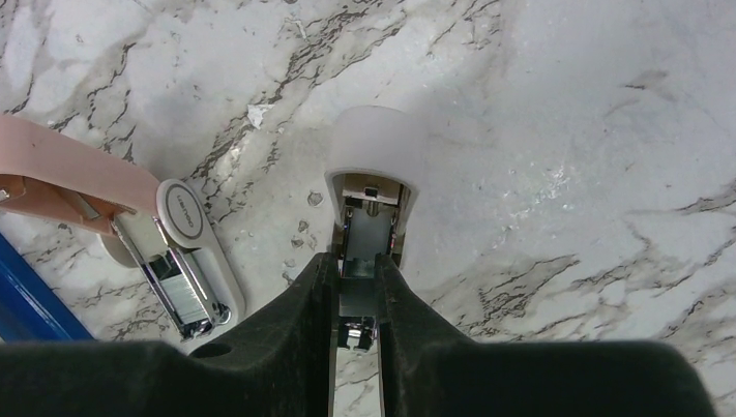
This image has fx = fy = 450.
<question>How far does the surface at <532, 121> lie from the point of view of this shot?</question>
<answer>It's 15.8 centimetres away.</answer>
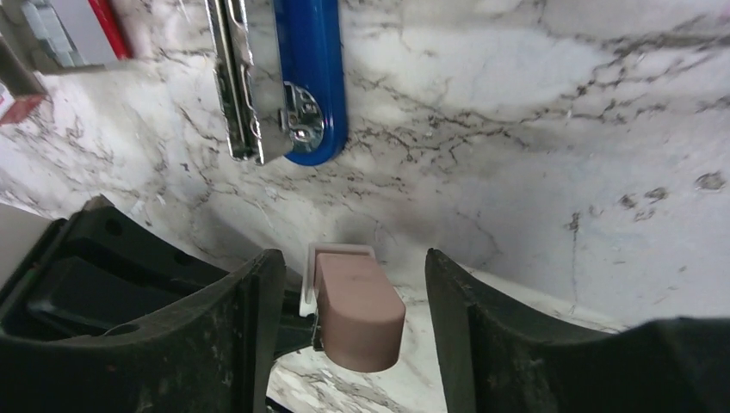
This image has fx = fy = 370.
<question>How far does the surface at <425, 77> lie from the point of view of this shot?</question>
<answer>It's 12.3 centimetres away.</answer>
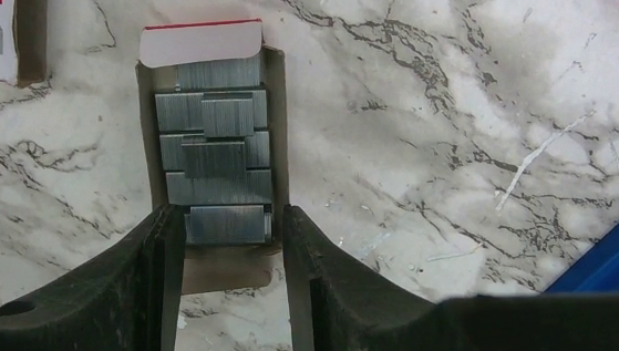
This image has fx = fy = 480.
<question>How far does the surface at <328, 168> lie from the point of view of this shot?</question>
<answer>It's 16.4 centimetres away.</answer>
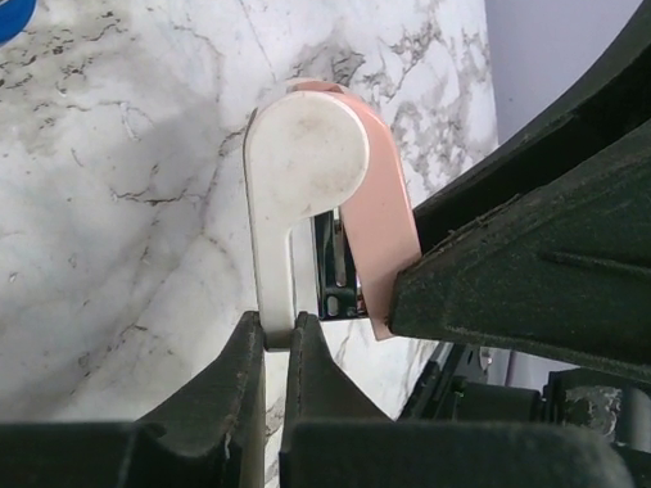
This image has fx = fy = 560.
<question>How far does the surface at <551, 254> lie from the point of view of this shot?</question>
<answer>It's 11.9 centimetres away.</answer>
